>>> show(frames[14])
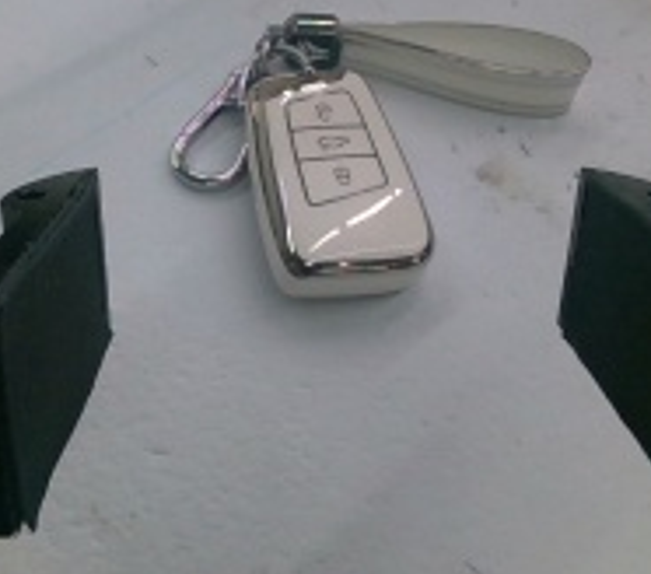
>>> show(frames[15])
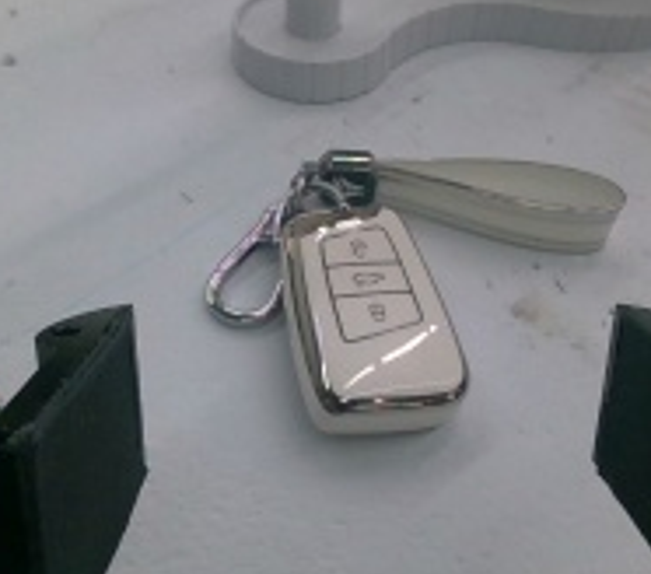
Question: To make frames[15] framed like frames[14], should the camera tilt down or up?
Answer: down

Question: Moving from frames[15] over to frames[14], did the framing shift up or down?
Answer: down

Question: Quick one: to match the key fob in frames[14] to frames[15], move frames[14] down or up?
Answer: down

